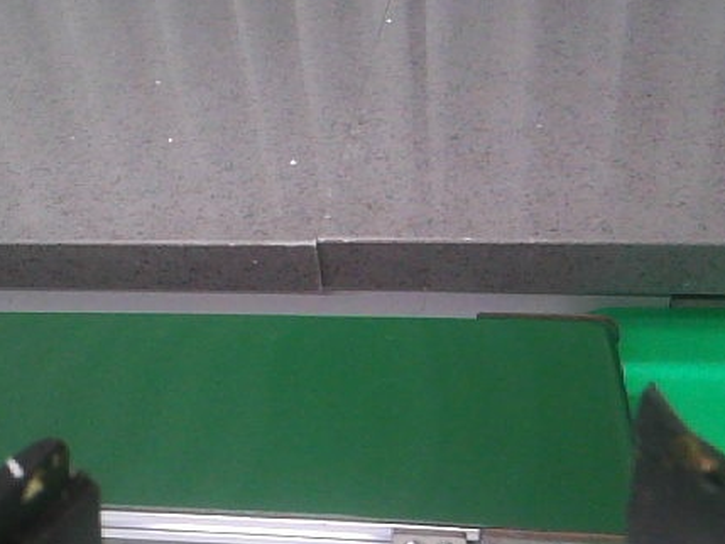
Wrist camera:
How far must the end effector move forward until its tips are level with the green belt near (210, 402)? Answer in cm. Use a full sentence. In the pointing direction, the distance still to close between the jaws and the green belt near (210, 402) is 30.1 cm.
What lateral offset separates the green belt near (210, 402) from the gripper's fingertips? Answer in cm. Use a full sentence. To line the gripper up with the green belt near (210, 402), it needs to move 7.6 cm to the left.
